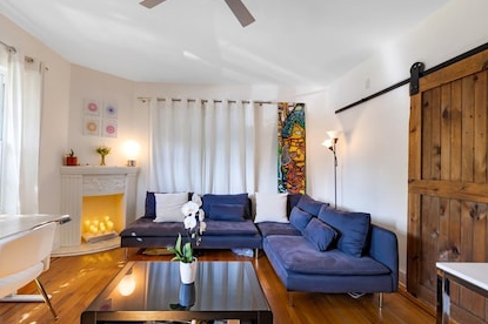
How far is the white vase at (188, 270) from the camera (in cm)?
184.8
